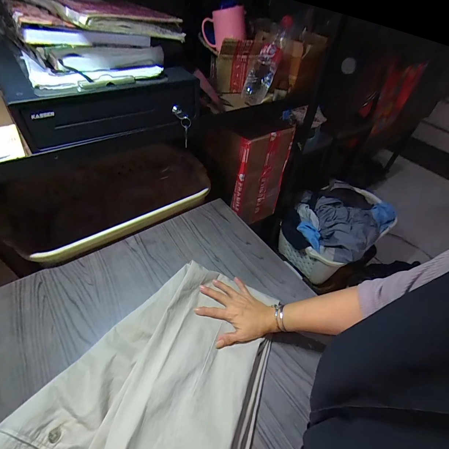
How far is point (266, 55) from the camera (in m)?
0.623
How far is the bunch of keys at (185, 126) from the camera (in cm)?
54.0
